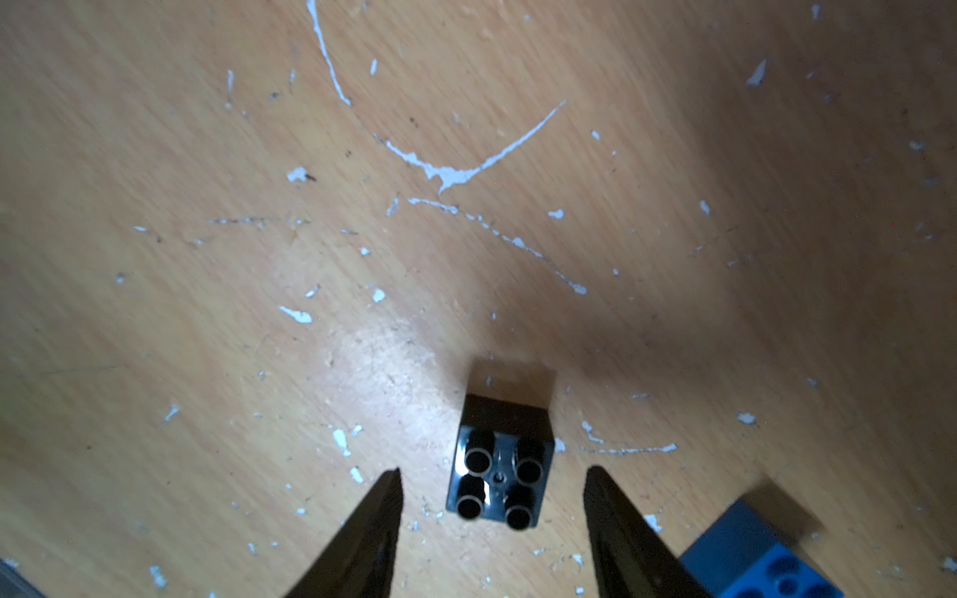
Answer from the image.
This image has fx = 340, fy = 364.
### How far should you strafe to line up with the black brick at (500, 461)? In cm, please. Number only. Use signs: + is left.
-0.4

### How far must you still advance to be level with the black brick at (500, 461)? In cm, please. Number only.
1.1

